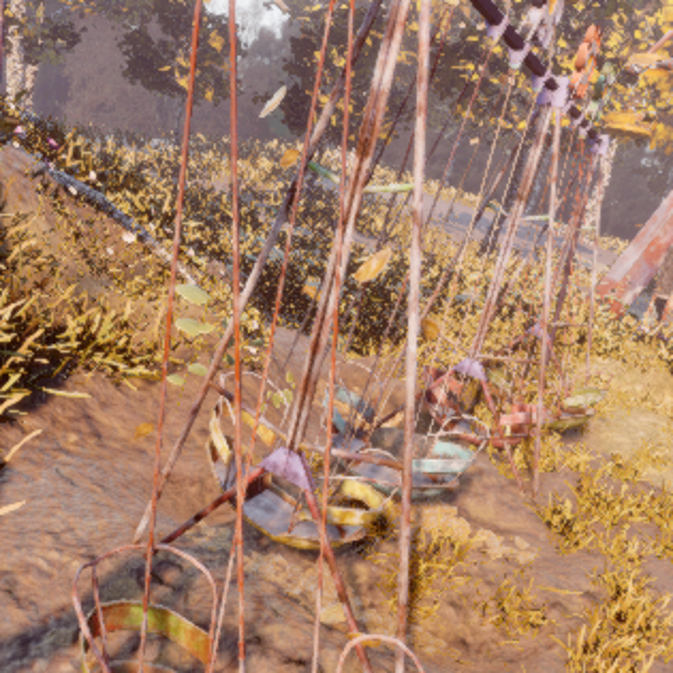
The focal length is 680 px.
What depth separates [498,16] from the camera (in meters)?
7.11

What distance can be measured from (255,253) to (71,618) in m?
20.1

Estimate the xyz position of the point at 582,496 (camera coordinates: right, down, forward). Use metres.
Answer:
(3.89, 2.58, 11.57)

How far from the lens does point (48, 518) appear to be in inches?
281

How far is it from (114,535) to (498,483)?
21.3 feet

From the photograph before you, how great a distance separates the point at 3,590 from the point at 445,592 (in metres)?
5.06

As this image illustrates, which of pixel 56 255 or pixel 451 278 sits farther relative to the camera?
pixel 451 278

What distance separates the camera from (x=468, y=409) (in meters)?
16.1

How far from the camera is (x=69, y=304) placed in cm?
1174

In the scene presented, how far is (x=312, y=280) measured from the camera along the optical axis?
2501 cm

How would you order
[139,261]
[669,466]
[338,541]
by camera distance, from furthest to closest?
[669,466] → [139,261] → [338,541]

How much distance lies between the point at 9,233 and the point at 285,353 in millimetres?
6990

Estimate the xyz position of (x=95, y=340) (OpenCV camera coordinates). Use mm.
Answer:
(-3750, 68, 10212)

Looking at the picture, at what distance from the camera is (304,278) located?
80.7ft

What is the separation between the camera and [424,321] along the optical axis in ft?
22.1

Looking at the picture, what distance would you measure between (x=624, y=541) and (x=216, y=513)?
575cm

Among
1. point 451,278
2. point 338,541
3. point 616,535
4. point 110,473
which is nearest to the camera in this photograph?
point 338,541

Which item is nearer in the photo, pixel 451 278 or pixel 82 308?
pixel 82 308

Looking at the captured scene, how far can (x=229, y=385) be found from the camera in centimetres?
1214

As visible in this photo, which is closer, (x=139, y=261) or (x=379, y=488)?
(x=379, y=488)

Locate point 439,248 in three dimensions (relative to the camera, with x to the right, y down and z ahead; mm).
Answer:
(5542, -4910, 38956)

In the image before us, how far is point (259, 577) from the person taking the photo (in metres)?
7.79

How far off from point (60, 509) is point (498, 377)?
10246mm
